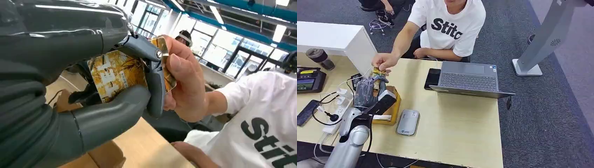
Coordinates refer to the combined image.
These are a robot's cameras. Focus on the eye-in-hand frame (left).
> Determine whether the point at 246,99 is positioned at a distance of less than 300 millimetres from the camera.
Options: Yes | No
No
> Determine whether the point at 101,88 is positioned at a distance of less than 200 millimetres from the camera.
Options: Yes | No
Yes
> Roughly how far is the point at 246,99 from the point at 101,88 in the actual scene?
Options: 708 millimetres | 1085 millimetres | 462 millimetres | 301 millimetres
462 millimetres
